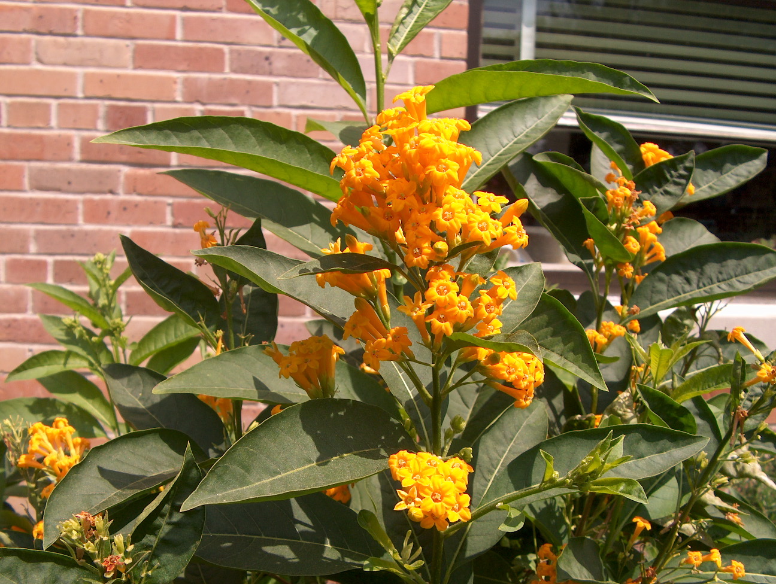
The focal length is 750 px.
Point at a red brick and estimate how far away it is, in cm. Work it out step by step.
Position in the image: (83, 52)
Endpoints: (35, 49), (131, 54)
Apparent size = sqrt((131 - 35)^2 + (54 - 49)^2) = 96 px
Physical size ≈ 19.5 cm
Distance from the camera = focal length * physical size / apparent size = 750 * 19.5 / 96 = 152.3 cm
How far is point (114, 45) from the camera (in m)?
1.53
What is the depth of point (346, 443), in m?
0.61
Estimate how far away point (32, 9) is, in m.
1.51
